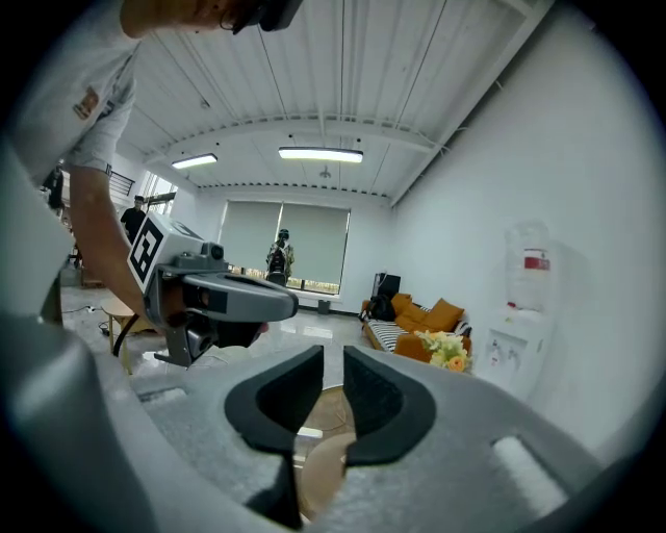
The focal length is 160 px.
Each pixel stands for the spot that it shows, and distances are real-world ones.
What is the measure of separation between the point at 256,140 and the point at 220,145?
2.585ft

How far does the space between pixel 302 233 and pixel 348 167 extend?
6.222ft

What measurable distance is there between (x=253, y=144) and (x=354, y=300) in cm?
386.0

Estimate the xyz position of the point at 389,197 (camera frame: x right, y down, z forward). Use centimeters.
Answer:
(143.8, -182.3, 376.8)

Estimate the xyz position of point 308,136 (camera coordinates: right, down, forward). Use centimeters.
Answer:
(-41.4, -208.0, 206.5)

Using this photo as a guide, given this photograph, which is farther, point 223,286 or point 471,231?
point 471,231

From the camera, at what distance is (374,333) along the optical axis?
5.670 feet

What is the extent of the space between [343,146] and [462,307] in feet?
9.29

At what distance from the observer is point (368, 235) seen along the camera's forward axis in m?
3.75

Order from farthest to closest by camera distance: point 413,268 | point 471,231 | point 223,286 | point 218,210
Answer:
point 218,210 > point 413,268 > point 471,231 > point 223,286

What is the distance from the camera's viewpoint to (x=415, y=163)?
7.663 ft

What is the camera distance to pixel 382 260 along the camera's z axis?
370.1 cm

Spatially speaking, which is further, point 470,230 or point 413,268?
point 413,268

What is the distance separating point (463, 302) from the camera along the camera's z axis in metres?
1.28

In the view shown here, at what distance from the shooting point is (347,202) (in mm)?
3795

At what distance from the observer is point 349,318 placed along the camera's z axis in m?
3.56

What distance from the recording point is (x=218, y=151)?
223.6 cm

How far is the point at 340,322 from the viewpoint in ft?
10.33

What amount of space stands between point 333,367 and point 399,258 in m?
2.50

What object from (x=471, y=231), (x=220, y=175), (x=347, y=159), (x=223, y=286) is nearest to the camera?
(x=223, y=286)

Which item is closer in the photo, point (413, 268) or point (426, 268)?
point (426, 268)

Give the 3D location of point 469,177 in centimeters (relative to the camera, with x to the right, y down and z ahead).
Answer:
(146.6, -97.3, 124.6)

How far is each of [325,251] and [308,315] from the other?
5.201ft
